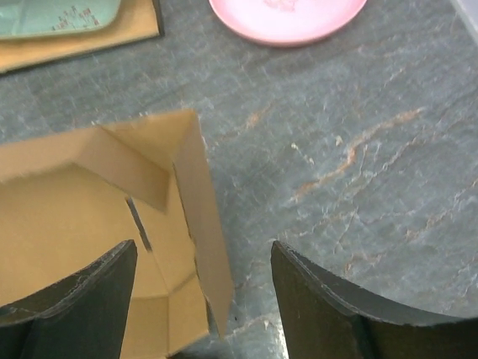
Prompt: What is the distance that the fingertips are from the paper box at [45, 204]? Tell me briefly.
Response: 17.3 cm from the fingertips.

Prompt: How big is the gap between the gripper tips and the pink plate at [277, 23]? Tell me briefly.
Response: approx 36.9 cm

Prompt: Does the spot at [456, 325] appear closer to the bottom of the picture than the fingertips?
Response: Yes.

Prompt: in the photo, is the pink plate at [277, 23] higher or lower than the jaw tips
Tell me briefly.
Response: The pink plate at [277, 23] is higher in the photo.

